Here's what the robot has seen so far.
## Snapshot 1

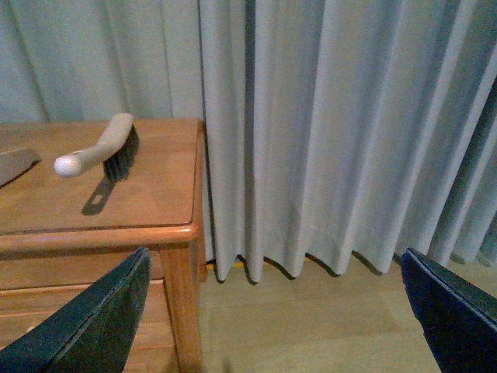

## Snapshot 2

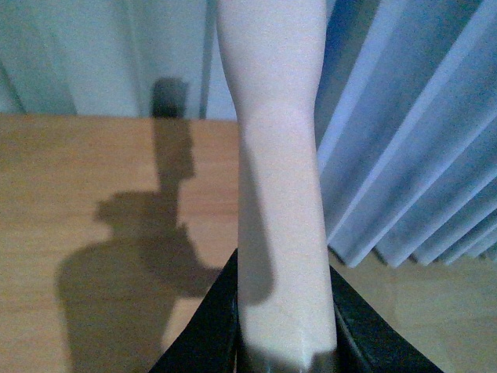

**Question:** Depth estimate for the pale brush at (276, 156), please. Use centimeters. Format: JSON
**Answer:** {"value_cm": 8.3}

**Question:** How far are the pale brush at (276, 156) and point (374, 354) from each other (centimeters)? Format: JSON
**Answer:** {"value_cm": 5.0}

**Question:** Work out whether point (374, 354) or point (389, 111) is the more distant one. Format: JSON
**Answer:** {"value": "point (389, 111)"}

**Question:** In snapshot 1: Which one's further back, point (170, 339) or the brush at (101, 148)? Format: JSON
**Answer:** {"value": "point (170, 339)"}

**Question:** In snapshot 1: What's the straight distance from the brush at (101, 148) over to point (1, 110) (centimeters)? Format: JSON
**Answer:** {"value_cm": 43.5}

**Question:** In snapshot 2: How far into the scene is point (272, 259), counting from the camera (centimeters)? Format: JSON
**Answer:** {"value_cm": 7.3}

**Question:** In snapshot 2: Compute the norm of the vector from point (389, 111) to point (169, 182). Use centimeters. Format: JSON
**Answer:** {"value_cm": 35.1}

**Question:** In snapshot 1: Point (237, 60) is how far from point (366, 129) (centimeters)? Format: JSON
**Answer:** {"value_cm": 33.0}

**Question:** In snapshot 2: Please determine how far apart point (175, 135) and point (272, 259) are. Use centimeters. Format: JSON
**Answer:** {"value_cm": 43.5}

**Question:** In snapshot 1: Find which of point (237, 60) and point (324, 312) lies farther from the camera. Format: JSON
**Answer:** {"value": "point (324, 312)"}

